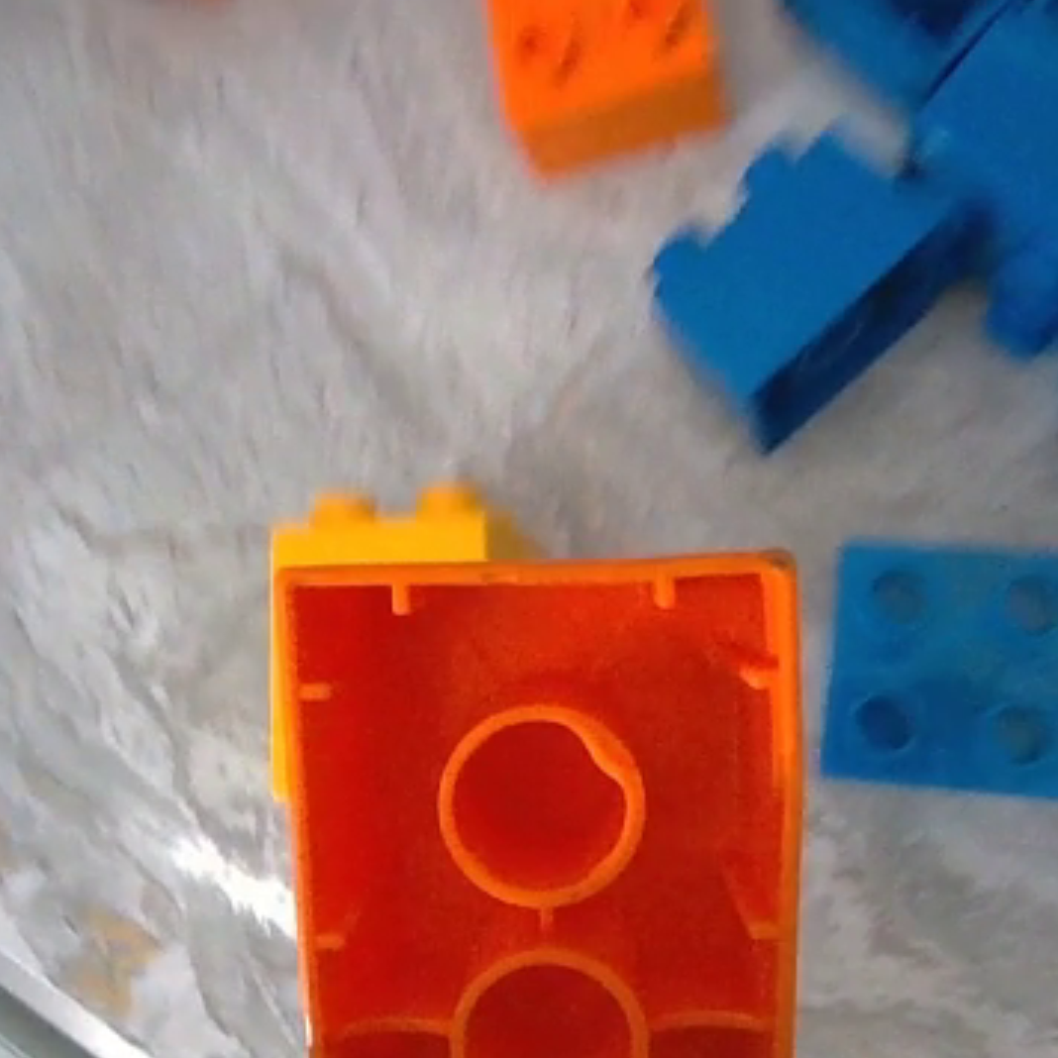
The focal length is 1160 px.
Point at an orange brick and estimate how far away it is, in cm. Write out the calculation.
Pixel: (610, 69)
Edges: (499, 84), (716, 48)
Span in the image = √((716 − 499)² + (84 − 48)²) = 220 px
True span ≈ 3.1 cm
Distance = focal length × true span ÷ span in the image = 1160 × 3.1 ÷ 220 = 16.3 cm
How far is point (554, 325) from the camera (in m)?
0.185
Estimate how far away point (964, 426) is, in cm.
16.8
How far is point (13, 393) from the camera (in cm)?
21.2
